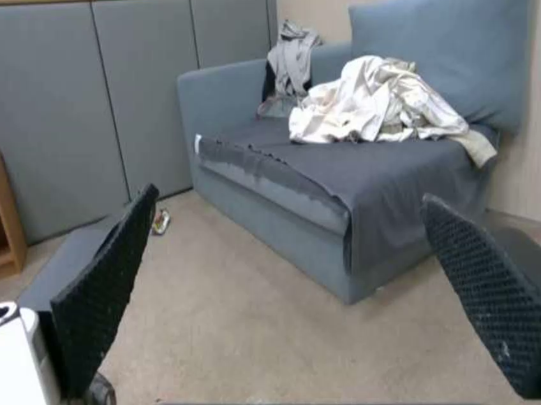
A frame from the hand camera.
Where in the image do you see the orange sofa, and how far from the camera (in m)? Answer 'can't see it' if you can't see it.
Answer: can't see it
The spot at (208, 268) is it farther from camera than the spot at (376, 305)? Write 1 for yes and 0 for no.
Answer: 1
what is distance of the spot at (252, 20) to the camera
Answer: approximately 1.94 meters
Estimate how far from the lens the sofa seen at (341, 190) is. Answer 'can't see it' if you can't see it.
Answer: approximately 0.77 meters
